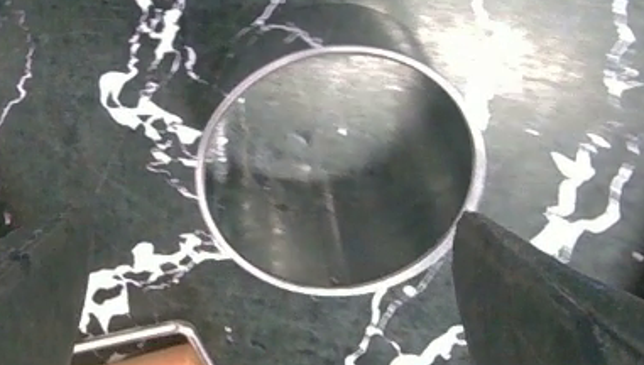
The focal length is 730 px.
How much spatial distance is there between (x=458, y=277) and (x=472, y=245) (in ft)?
0.04

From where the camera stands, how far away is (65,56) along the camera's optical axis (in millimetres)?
190

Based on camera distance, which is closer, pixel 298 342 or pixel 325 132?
pixel 325 132

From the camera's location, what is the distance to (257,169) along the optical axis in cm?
21.4

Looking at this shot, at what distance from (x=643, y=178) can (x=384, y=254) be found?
3.37 inches

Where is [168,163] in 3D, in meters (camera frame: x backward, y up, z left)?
(-0.210, 0.006, 0.045)

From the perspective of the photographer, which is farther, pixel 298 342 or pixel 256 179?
pixel 298 342

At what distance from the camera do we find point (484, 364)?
13.3 cm

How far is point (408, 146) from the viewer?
214mm

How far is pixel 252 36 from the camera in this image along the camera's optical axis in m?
0.19

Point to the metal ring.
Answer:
(337,71)

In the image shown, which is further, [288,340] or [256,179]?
[288,340]

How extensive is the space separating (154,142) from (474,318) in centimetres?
10.7

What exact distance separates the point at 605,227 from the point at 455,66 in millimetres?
78

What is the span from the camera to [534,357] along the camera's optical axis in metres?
0.11

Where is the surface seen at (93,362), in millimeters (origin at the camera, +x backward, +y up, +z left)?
(-245, -60, 77)

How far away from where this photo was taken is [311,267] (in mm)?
210

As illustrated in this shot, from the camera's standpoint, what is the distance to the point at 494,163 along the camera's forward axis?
0.22 m
